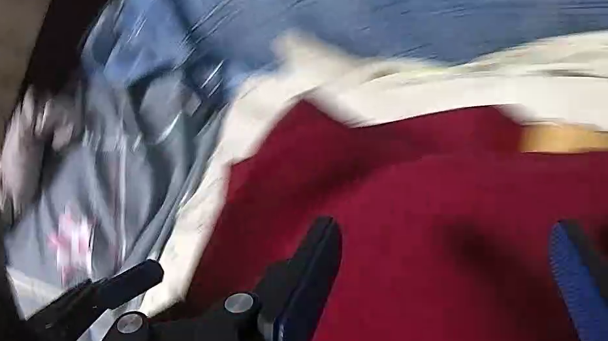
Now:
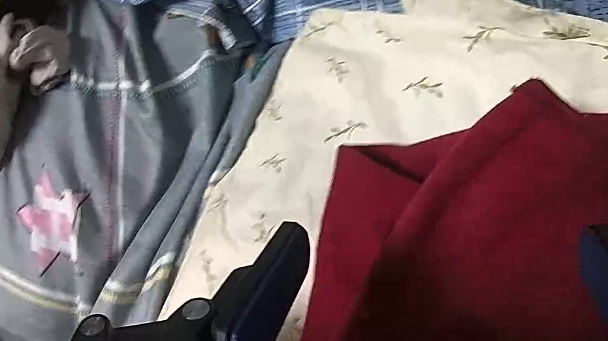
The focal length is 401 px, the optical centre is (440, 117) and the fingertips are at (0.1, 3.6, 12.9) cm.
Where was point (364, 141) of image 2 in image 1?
[237, 161]
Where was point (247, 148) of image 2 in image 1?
[204, 179]
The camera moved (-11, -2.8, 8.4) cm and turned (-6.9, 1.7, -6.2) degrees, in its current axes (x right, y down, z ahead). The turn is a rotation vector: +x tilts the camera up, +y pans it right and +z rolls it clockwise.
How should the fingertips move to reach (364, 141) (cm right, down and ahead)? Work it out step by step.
Same point in image 1: (237, 161)
Lens distortion: too large to triangulate
Estimated depth: about 21.5 cm
Right of the camera = (x - centre x) * depth / focal length = (364 - 440) * 21.5 / 401 = -4.1 cm
Down from the camera = (y - centre y) * depth / focal length = (141 - 117) * 21.5 / 401 = 1.3 cm
Offset = (right, down, depth) - fingertips = (-4.1, 1.3, 21.5) - (0.1, 3.6, 12.9) = (-4.2, -2.3, 8.6) cm
Would the fingertips close on that exact spot? no
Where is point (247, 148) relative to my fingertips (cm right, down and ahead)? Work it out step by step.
Same point in image 1: (204, 179)
Lens distortion: too large to triangulate
Estimated depth: about 25.3 cm
Right of the camera: about -13.3 cm
Down from the camera: about 2.2 cm
Offset = (right, down, depth) - fingertips = (-13.3, 2.2, 25.3) - (0.1, 3.6, 12.9) = (-13.4, -1.4, 12.4) cm
Would the fingertips close on that exact spot? no
